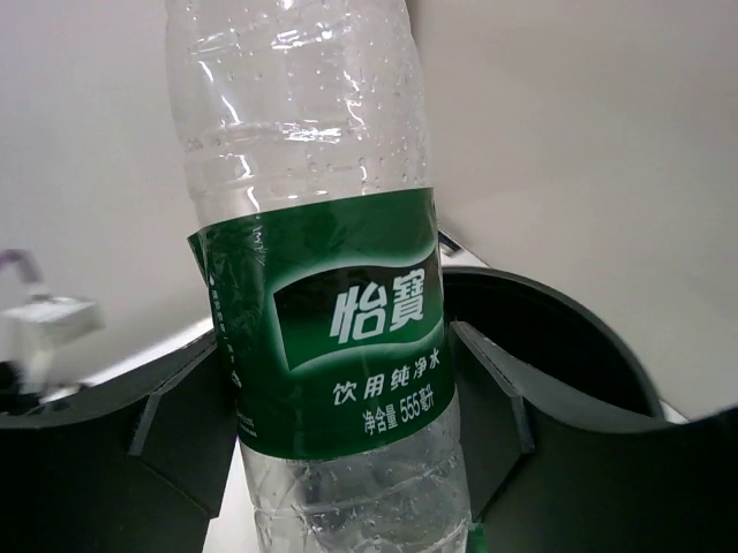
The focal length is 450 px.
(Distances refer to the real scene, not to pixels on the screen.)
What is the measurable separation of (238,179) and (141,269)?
0.623m

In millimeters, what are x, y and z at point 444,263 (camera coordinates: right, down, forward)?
(126, -34, 757)

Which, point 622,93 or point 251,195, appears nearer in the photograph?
point 251,195

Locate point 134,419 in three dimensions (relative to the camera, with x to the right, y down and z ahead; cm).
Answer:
(-3.5, 2.0, 6.6)

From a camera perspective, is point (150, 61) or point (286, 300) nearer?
point (286, 300)

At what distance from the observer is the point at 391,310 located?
0.342 ft

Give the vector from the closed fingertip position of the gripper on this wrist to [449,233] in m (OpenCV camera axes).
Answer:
(0.149, -0.107, 0.661)

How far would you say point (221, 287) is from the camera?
0.104m

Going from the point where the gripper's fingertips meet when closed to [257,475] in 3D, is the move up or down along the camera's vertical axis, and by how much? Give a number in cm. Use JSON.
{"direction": "down", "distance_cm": 3.1}

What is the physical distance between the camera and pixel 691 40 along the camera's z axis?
0.367m

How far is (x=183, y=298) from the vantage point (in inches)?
28.44

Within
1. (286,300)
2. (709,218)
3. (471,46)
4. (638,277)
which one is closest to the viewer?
(286,300)

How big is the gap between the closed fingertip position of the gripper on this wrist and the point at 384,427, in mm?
48

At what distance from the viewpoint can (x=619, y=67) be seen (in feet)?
1.394

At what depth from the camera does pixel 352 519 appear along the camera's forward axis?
4.28 inches

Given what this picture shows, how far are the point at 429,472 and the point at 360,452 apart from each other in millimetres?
19

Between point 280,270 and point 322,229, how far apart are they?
0.012 metres

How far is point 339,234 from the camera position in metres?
0.097

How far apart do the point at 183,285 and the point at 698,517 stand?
2.447 feet

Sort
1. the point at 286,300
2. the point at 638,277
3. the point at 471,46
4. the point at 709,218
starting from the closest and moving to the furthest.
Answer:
the point at 286,300 → the point at 709,218 → the point at 638,277 → the point at 471,46

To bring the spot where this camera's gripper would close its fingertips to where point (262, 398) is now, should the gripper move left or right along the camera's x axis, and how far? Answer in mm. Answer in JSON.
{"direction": "left", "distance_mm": 18}

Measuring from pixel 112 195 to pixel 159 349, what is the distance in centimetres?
26.1

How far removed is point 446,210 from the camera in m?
0.784

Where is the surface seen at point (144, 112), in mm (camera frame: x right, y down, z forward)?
(-268, -204, 534)

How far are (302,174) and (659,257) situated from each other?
19.31 inches

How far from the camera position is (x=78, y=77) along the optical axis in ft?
1.580

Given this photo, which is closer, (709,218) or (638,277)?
(709,218)
